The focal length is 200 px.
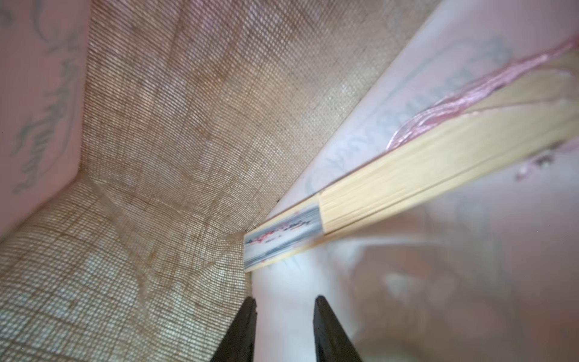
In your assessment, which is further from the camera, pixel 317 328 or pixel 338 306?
pixel 338 306

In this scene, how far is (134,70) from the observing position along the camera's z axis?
0.356ft

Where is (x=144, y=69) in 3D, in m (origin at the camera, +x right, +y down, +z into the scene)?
(-0.074, -0.059, 0.108)

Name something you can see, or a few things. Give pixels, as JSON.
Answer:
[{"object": "closed folding fan", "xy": [422, 175]}]

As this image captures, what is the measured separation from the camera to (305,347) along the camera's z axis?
0.465 ft

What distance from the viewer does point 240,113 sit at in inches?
4.99

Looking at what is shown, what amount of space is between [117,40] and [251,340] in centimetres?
14.4

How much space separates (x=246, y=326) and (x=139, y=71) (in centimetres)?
12.8

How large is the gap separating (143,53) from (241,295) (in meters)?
0.187

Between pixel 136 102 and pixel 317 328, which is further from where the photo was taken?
pixel 136 102

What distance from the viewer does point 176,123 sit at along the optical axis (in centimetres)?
13.0

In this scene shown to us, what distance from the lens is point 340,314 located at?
0.132m

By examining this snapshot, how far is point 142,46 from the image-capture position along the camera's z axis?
3.99 inches

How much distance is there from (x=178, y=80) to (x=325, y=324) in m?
0.131

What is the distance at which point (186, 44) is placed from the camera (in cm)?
10.1

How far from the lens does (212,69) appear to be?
0.353 ft

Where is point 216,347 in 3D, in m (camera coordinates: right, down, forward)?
(-0.055, 0.118, 0.162)
